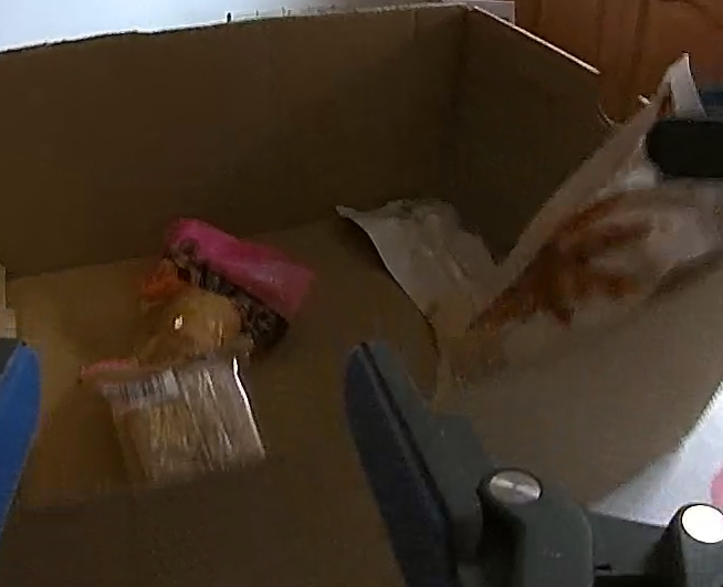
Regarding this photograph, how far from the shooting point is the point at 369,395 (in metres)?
0.106

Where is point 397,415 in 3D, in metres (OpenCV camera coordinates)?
(0.006, 0.018, 0.099)

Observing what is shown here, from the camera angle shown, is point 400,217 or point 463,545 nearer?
point 463,545

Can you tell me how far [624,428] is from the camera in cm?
21.4

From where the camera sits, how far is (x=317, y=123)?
352 millimetres

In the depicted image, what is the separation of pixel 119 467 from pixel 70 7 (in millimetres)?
1717

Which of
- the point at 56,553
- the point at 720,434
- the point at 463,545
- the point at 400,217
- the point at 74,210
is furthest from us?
the point at 400,217

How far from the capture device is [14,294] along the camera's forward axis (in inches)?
12.39

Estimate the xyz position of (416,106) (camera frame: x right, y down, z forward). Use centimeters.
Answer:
(3.3, -10.4, 37.5)

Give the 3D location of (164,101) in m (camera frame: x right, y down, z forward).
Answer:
(-0.093, -0.091, 0.304)

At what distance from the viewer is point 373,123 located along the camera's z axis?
1.211ft

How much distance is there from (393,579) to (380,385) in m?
0.128

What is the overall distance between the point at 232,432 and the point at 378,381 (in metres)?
0.132

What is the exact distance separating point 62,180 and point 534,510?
29.2 cm

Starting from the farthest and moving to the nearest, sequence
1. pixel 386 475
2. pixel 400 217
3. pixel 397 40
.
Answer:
pixel 400 217, pixel 397 40, pixel 386 475

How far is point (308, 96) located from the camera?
0.341 m

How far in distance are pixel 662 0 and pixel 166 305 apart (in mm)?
1505

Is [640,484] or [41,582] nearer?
[41,582]

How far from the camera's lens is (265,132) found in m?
0.341

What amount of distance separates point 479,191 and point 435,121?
48 millimetres

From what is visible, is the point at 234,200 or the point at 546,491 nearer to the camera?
the point at 546,491

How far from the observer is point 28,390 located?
10.3cm

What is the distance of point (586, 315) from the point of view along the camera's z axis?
172 mm
